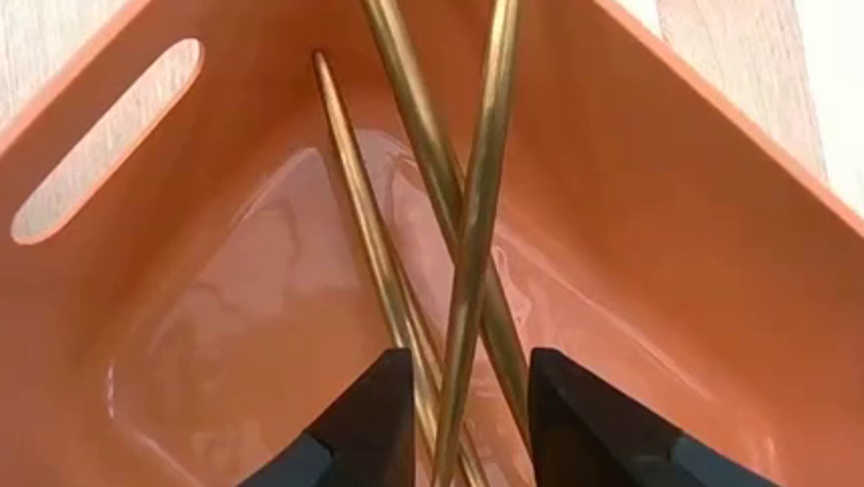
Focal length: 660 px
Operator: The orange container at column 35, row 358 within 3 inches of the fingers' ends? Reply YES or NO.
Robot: NO
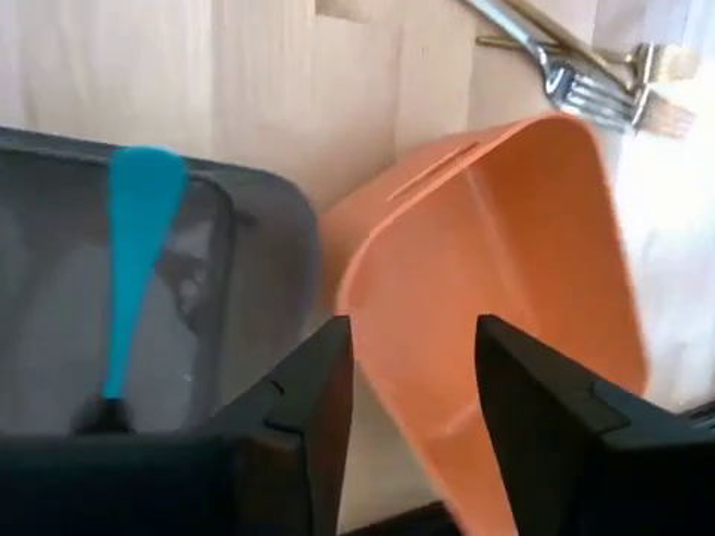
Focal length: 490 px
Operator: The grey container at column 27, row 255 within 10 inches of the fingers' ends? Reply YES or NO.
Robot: YES
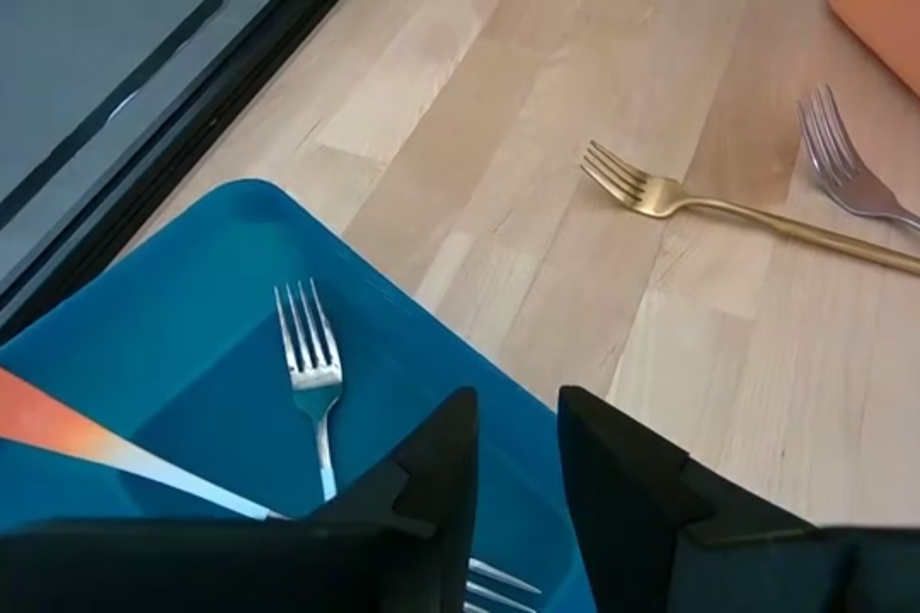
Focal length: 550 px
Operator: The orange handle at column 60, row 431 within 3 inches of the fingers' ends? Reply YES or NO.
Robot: NO
